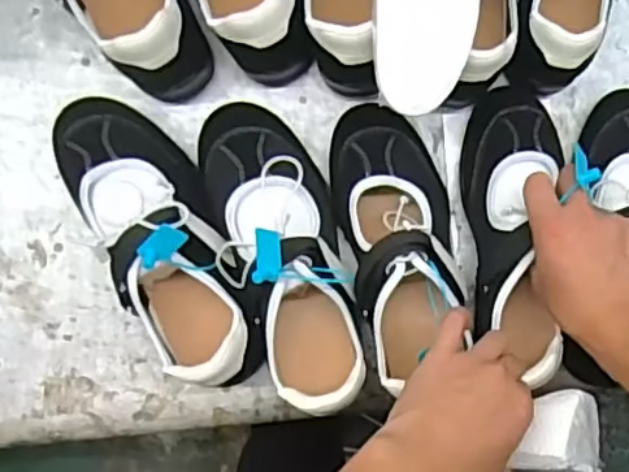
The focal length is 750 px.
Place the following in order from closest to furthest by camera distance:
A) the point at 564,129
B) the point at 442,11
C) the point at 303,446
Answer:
the point at 442,11 → the point at 564,129 → the point at 303,446

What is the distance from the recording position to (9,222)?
2.125 feet

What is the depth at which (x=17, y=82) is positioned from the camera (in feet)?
2.127

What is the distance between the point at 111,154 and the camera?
0.594 meters

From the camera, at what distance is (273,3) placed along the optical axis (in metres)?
0.544

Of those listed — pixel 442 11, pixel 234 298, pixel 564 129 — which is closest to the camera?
pixel 442 11

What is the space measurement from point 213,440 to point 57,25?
0.918 m

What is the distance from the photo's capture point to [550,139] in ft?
1.973

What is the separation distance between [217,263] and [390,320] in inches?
5.55

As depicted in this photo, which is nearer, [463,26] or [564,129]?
[463,26]

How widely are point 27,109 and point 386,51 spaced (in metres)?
0.310

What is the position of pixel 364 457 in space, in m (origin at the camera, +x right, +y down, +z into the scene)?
(0.030, 0.126, 0.423)

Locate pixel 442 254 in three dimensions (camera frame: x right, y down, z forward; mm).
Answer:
(101, 14, 576)

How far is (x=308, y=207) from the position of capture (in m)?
0.572

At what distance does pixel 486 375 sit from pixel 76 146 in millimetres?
350

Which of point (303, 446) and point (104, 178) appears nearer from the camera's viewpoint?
point (104, 178)

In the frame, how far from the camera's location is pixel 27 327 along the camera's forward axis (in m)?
0.648

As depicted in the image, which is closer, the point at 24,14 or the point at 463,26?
the point at 463,26

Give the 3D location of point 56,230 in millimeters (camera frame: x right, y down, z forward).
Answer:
(-206, -3, 648)

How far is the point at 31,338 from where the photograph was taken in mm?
647

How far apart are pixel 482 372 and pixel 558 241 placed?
0.365 ft

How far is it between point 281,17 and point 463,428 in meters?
0.312

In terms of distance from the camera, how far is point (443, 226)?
24.92 inches
